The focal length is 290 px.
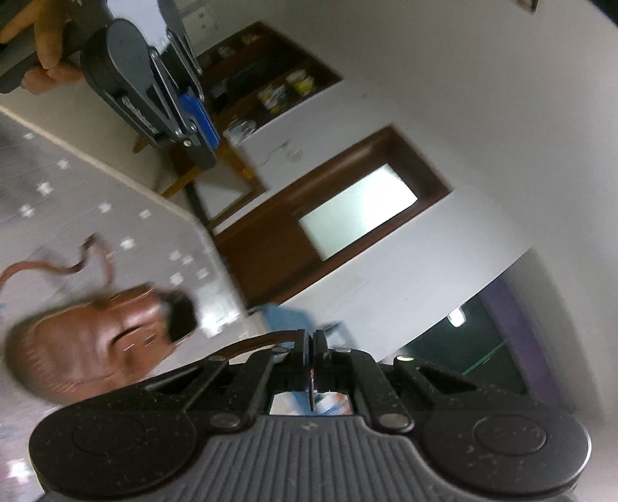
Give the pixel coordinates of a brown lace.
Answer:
[255, 345]

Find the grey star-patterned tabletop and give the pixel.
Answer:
[50,193]

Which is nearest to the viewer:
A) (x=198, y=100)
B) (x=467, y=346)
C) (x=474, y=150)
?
(x=198, y=100)

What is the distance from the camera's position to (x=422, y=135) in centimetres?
226.7

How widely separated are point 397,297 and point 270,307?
1.072m

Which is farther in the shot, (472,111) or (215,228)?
(215,228)

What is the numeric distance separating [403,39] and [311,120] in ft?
4.042

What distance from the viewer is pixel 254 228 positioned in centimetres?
256.9

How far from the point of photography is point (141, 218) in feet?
1.542

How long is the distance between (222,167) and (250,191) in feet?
1.614

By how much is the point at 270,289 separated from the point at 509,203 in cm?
225.0

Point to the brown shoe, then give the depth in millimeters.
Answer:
[93,348], 184 millimeters

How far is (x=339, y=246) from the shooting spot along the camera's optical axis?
99.83 inches

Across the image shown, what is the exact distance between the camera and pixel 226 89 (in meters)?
3.711

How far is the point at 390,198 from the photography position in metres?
2.508

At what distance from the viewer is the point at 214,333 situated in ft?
1.624

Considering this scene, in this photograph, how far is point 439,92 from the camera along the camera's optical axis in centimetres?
202.1

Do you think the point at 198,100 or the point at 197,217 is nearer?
the point at 198,100

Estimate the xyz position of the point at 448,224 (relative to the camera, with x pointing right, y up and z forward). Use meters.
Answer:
(1.108, 0.337, 2.080)

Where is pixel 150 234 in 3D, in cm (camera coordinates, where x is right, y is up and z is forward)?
(-29.6, 6.2, 47.5)
